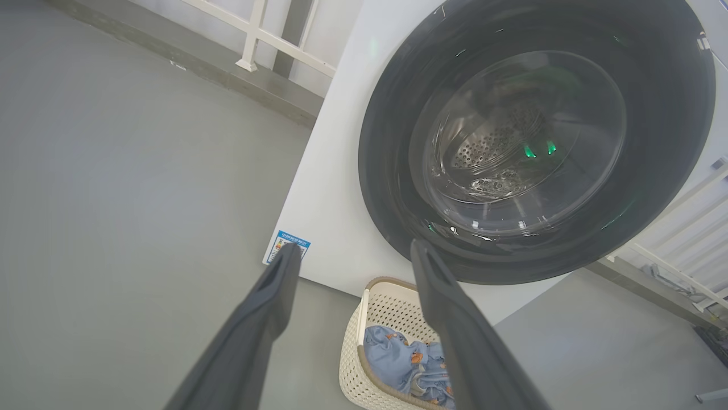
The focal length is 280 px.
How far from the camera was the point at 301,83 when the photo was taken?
3.681 ft

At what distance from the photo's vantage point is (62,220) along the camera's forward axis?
46.6cm

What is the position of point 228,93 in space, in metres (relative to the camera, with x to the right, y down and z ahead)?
(-0.509, -0.404, 1.056)

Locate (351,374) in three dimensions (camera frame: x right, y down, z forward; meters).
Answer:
(-0.020, 0.280, 0.448)

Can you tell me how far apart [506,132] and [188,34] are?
1234 millimetres

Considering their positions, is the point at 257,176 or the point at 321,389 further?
the point at 257,176

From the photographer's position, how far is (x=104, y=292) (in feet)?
1.39

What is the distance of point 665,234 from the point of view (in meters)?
1.37

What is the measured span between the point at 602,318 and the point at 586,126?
1152mm

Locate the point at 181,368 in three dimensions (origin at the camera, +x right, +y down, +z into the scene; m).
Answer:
(-0.265, 0.244, 0.401)

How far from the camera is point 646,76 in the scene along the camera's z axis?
0.32 m

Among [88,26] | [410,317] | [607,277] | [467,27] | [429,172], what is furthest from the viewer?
[607,277]

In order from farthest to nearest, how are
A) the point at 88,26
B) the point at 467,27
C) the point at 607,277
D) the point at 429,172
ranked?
the point at 607,277 → the point at 88,26 → the point at 429,172 → the point at 467,27

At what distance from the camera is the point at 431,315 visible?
88mm

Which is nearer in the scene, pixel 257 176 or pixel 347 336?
pixel 347 336

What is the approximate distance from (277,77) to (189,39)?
0.35 m

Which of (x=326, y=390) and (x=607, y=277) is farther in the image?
(x=607, y=277)

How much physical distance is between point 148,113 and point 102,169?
0.892 ft

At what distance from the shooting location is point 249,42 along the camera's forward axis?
3.287ft

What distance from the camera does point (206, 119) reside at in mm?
878

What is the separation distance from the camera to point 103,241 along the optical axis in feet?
1.56

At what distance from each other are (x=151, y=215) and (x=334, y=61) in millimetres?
782

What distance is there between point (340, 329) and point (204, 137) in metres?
0.65
